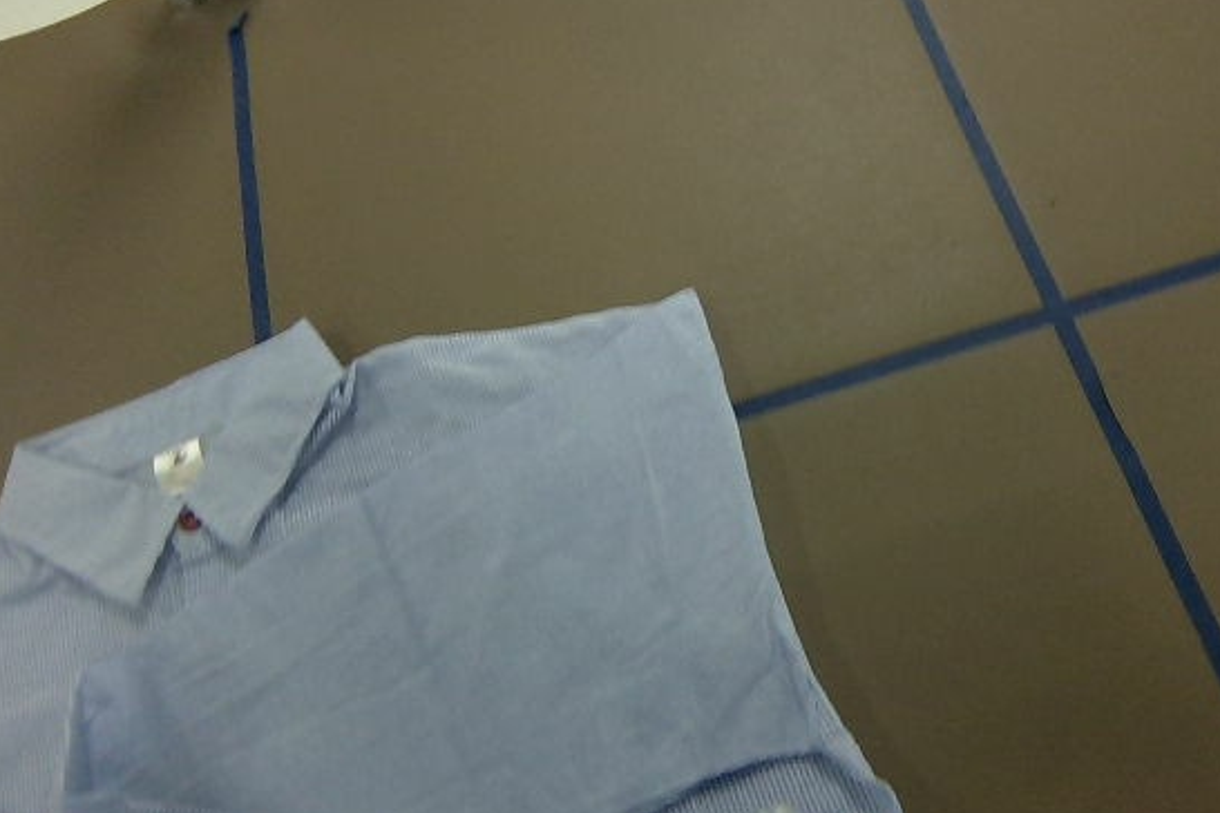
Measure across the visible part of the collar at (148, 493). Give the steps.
Physical span ≈ 15.7 cm
Edges: (28, 546), (315, 421)
Apparent span = √((315 − 28)² + (546 − 421)²) = 313 px
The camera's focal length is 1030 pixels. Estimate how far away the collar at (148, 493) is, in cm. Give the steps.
Distance from the camera = focal length × physical span / apparent span = 1030 × 15.7 / 313 = 51.7 cm
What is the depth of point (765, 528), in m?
0.475
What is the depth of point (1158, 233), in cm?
51.0
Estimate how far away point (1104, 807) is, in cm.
41.1
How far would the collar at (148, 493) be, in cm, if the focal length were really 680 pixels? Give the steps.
Distance from the camera = focal length × physical span / apparent span = 680 × 15.7 / 313 = 34.1 cm
